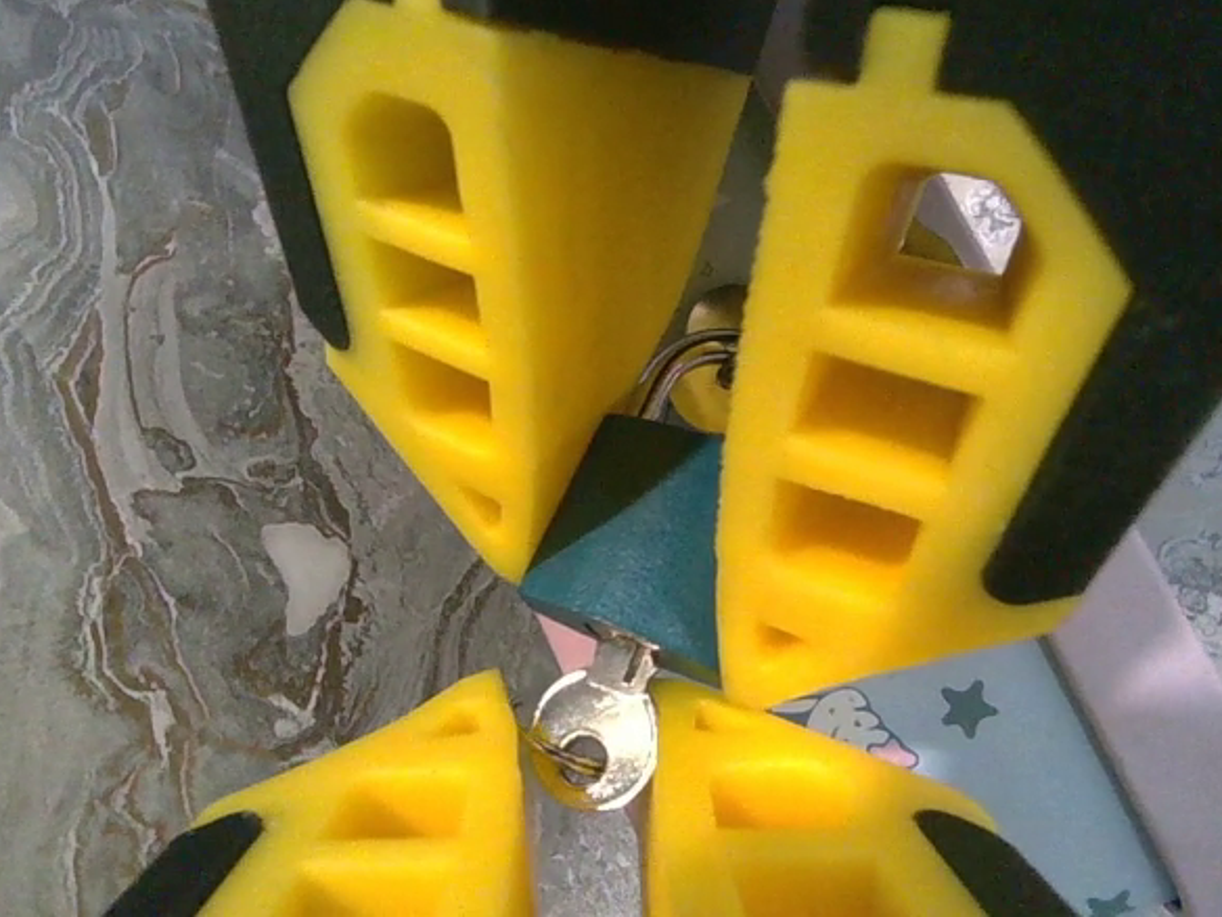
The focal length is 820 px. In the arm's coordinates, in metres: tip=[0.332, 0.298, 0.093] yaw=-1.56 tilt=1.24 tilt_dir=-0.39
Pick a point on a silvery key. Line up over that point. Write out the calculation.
Silvery key: pixel (591, 740)
Going straight down, the gripper lands at: (588, 724)
Offset right in the image: about -0.004 m
Offset up in the image: about -0.003 m
Image right, in the arm's axes = (cos(yaw), sin(yaw)) = (cos(-1.56), sin(-1.56)) = (0.011, -1.000)
Image up, in the arm's axes = (-sin(yaw), cos(yaw)) = (1.000, 0.011)
Move = offset right * image right + offset up * image up = -0.004 * (0.011, -1.000) + (-0.003) * (1.000, 0.011) = (-0.003, 0.004) m
Goal = tip + move = (0.332, 0.298) + (-0.003, 0.004) = (0.329, 0.302) m
Length of the move = sqrt((-0.003)^2 + 0.004^2) = 0.005 m
Lined up before the move (within 0.02 m)? 0.005 < 0.02, so yes
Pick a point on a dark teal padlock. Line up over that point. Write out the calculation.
Dark teal padlock: pixel (626, 537)
Going straight down, the gripper lands at: (588, 724)
Offset right in the image: about -0.008 m (measured in the arm's xy plane; from this camera angle, the point appears right of the landing spot)
Offset up in the image: about 0.017 m
Image right, in the arm's axes = (cos(yaw), sin(yaw)) = (cos(-1.56), sin(-1.56)) = (0.011, -1.000)
Image up, in the arm's axes = (-sin(yaw), cos(yaw)) = (1.000, 0.011)
Move = offset right * image right + offset up * image up = -0.008 * (0.011, -1.000) + 0.017 * (1.000, 0.011) = (0.017, 0.008) m
Goal = tip + move = (0.332, 0.298) + (0.017, 0.008) = (0.349, 0.306) m
Length of the move = sqrt(0.017^2 + 0.008^2) = 0.019 m
Lined up before the move (within 0.02 m)? 0.019 < 0.02, so yes
